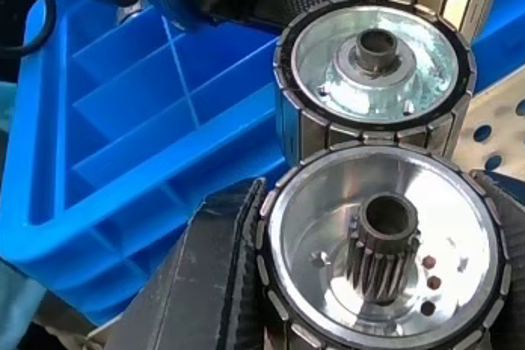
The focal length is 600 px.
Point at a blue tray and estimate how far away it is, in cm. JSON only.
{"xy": [106, 168], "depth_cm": 23.8}
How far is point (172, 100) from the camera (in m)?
0.291
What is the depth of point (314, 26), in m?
0.114
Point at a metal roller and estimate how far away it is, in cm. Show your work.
Position in the image: (371, 341)
Edges: (264, 291), (503, 257)
Apparent size = sqrt((503 - 264)^2 + (291 - 257)^2) = 241 px
True size: about 3.3 cm
Depth = focal length * true size / apparent size = 600 * 3.3 / 241 = 8.2 cm
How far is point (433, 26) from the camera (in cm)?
11.4
